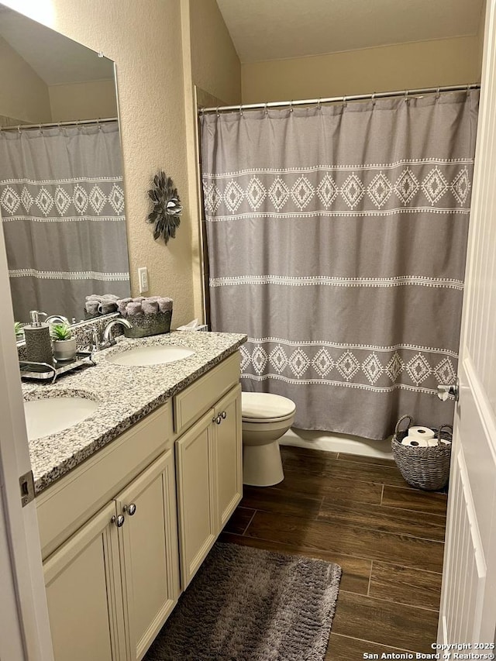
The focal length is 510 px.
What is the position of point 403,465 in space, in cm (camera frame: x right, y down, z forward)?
(80, 70, 261)

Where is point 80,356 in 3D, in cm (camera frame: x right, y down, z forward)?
(-61, 10, 185)

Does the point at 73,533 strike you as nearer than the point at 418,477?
Yes

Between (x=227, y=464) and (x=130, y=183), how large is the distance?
1.32 metres

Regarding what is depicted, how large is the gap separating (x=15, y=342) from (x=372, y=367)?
91.1 inches

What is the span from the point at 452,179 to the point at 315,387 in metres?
1.31

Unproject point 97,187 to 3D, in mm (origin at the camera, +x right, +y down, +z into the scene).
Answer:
(-622, -588, 2088)

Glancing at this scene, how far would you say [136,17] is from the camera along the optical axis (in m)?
2.27

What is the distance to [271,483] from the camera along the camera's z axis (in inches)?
105

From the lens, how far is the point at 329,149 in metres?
2.63

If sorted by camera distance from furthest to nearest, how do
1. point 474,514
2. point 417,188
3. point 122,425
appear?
point 417,188
point 122,425
point 474,514

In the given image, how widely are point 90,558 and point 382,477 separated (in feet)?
6.23

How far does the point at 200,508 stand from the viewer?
1893mm

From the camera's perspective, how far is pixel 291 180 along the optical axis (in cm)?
273

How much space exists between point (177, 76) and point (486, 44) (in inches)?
72.4

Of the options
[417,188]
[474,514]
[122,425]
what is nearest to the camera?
[474,514]

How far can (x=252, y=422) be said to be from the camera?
2.50 m

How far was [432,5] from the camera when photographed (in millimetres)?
2729

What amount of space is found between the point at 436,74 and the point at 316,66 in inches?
29.0

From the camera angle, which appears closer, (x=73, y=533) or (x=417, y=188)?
(x=73, y=533)

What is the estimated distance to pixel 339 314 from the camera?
109 inches

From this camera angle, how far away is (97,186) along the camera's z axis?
2.09 metres
